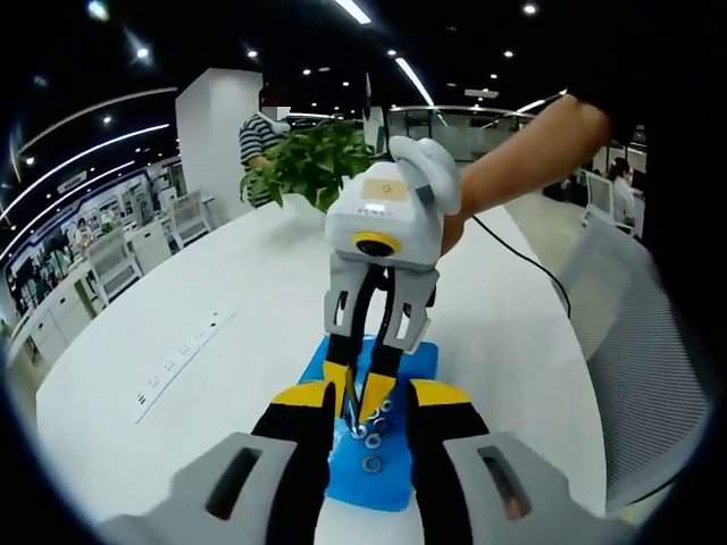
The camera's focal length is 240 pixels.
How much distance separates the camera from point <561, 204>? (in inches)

142.7 inches

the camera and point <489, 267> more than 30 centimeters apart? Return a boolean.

true

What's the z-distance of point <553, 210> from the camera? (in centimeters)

329.6 centimeters

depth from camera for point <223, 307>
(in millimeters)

406 millimeters

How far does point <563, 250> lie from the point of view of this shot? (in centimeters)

209.4 centimeters

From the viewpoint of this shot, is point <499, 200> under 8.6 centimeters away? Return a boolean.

false

